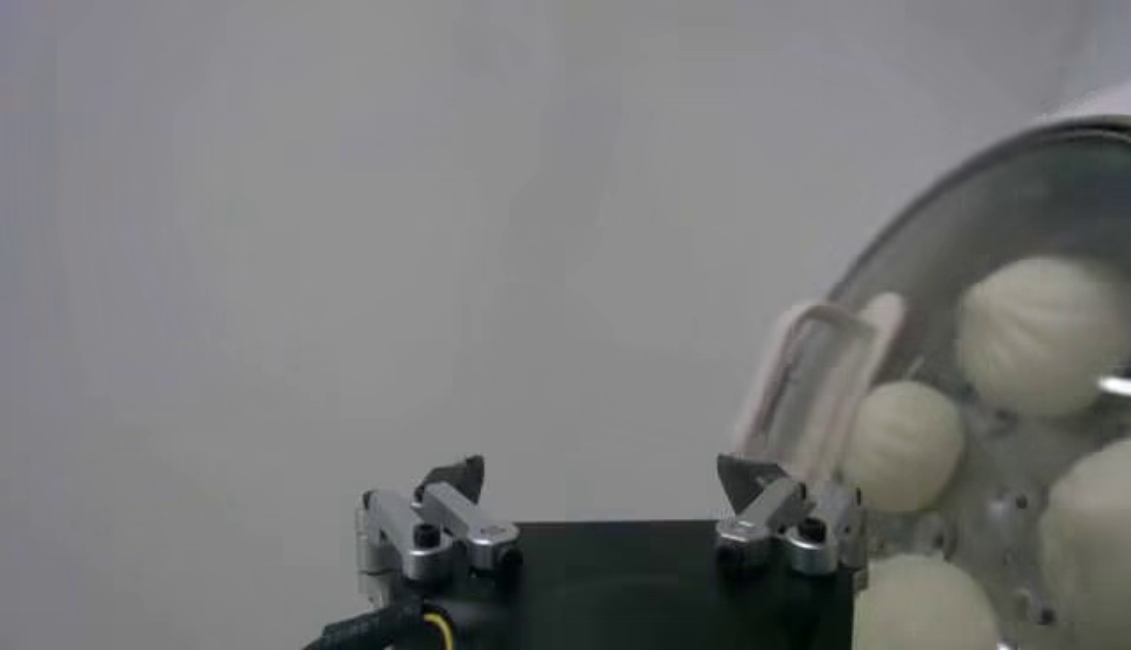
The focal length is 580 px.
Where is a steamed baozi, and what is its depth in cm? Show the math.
Location: (1047, 311)
Opposite edges: (1043, 256), (1043, 414)
Size in the image = 414 - 256 = 158 px
True size ≈ 7.4 cm
Distance = focal length · true size / size in the image = 580 · 7.4 / 158 = 27.2 cm
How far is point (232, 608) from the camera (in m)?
0.620
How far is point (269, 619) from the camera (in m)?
0.622
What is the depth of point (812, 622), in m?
0.132
